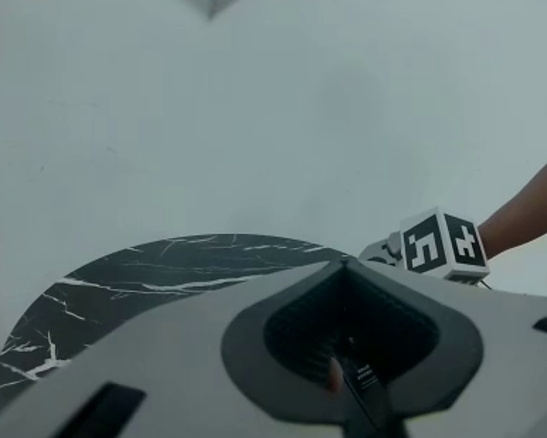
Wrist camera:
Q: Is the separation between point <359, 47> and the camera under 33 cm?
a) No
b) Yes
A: a)
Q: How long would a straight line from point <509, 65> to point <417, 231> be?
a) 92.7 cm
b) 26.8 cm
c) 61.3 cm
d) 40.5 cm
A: a)
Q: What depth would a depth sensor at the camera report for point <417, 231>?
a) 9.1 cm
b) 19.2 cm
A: b)
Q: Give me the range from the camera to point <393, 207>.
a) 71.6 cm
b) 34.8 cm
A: a)
